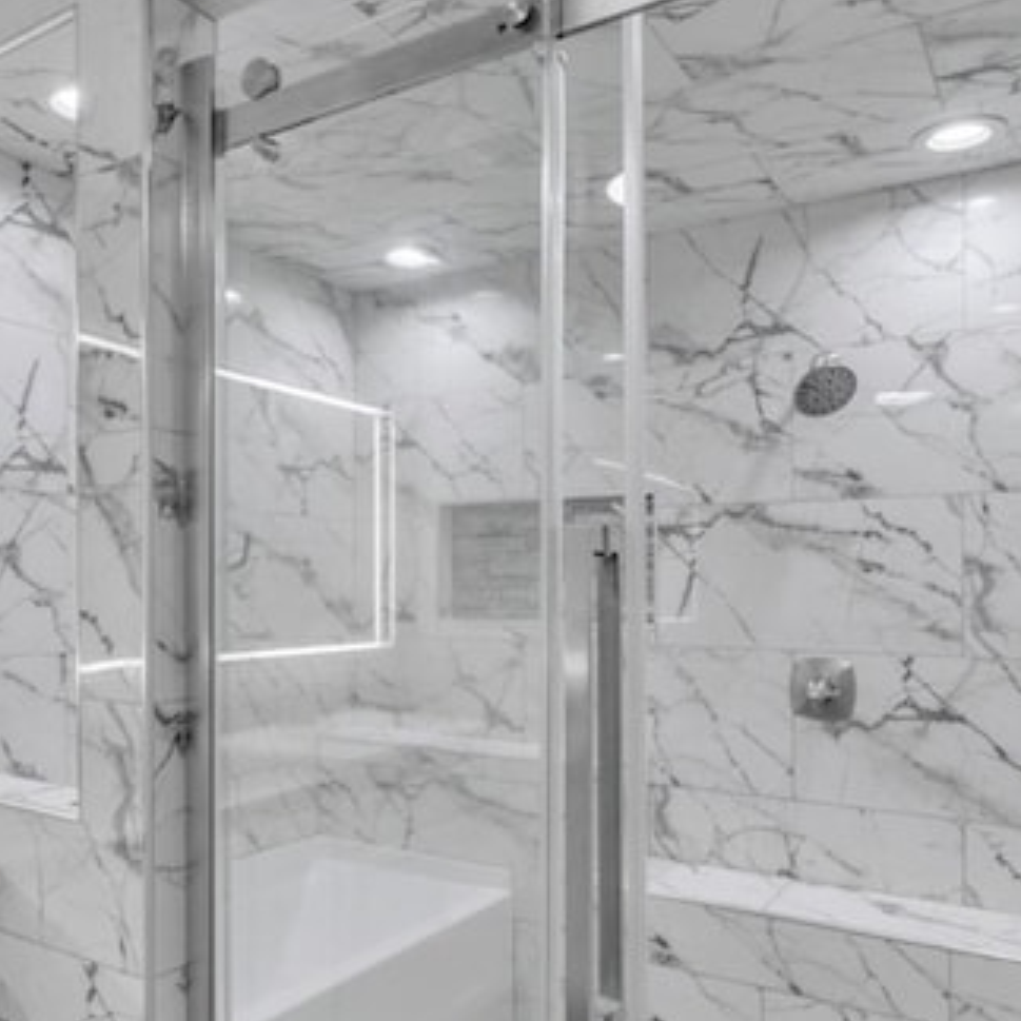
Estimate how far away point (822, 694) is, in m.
2.81
